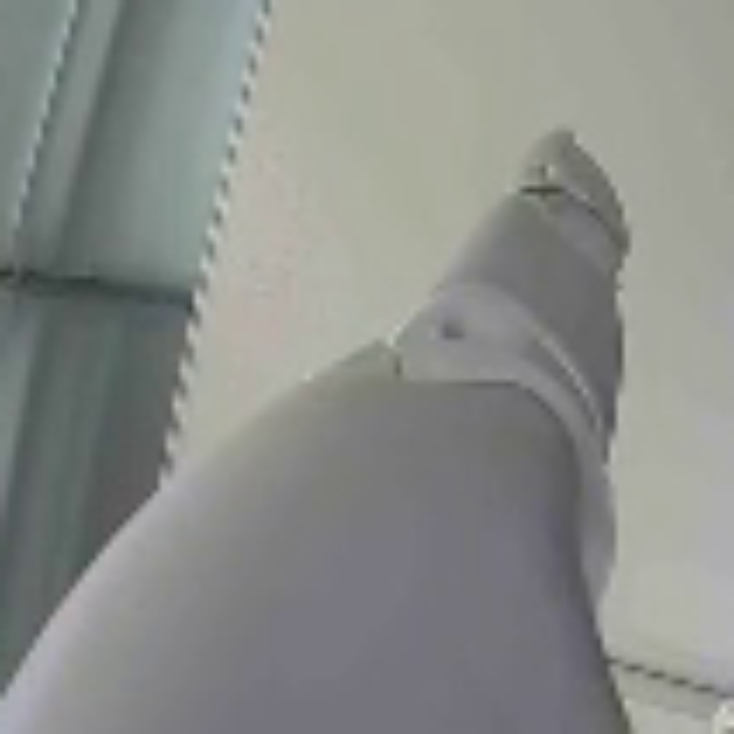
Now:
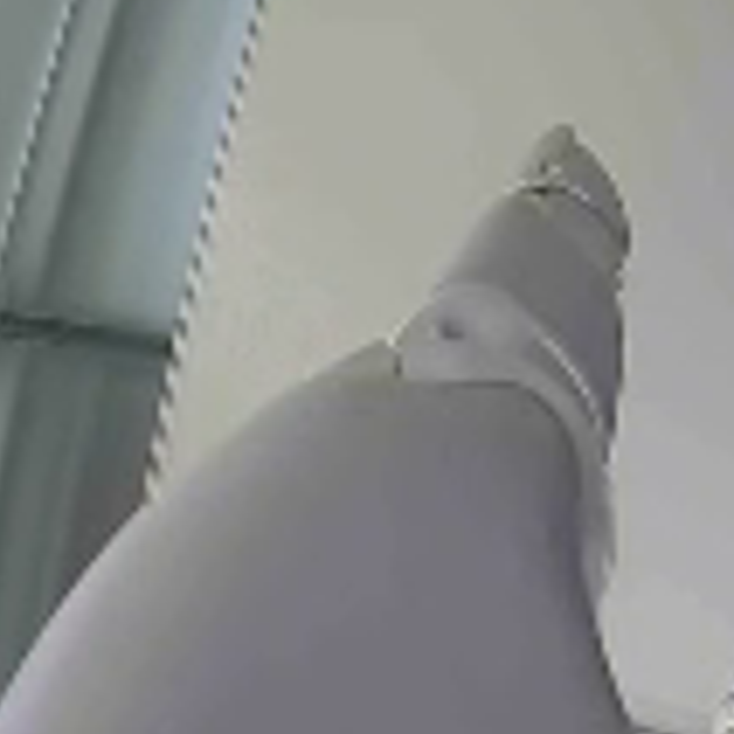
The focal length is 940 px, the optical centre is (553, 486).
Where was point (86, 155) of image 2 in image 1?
[105, 111]
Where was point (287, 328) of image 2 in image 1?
[309, 277]
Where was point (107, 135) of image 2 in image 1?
[126, 90]
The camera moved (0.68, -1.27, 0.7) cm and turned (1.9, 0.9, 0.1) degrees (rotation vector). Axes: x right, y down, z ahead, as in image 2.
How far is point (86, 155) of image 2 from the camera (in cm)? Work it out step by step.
In image 1: (105, 111)
Lens distortion: too large to triangulate
Depth by eye ≈ 180.8 cm
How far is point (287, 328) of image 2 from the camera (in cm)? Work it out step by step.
In image 1: (309, 277)
Lens distortion: too large to triangulate
Depth by eye ≈ 116.5 cm
